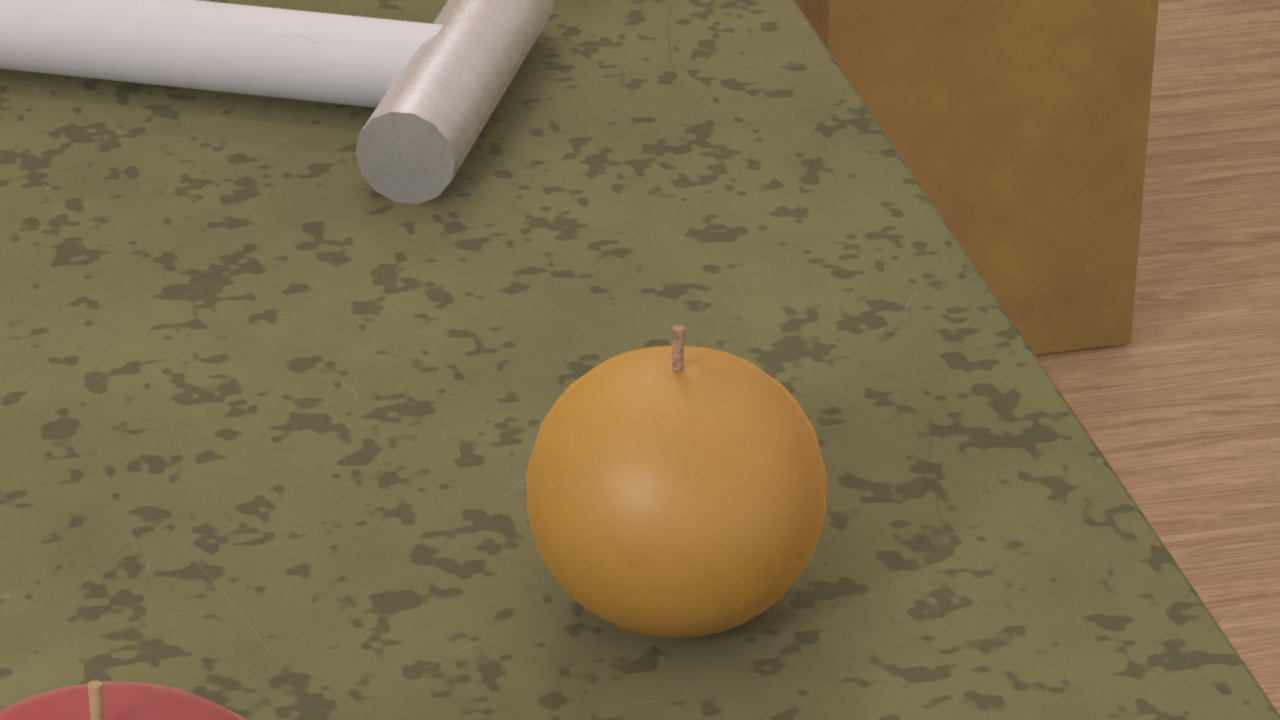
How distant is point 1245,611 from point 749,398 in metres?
1.403

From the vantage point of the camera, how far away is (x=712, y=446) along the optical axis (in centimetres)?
77.3

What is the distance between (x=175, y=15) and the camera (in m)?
1.030

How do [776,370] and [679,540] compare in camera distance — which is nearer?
[679,540]

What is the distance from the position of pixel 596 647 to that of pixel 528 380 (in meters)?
0.117

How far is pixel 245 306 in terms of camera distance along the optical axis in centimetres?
93.5

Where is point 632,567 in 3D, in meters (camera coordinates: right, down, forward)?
(-0.002, 0.043, 0.775)

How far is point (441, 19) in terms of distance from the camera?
102.8 centimetres

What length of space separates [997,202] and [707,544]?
1580mm

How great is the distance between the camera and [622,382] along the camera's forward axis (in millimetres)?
786

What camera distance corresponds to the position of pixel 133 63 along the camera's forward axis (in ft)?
3.387

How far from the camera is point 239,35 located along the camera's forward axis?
1.024 m

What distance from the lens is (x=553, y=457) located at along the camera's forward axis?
78.5cm

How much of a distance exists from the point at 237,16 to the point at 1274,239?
63.38 inches

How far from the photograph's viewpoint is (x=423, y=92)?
98.2cm

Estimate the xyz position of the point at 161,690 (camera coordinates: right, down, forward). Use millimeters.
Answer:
(-85, 59, 663)

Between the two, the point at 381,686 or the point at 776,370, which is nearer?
the point at 381,686

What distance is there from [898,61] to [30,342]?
1.395m

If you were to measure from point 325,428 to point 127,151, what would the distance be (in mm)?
160

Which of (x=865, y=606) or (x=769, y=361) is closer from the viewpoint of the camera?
(x=865, y=606)

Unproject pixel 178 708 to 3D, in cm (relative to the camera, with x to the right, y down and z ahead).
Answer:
(-8.1, 6.1, 65.4)
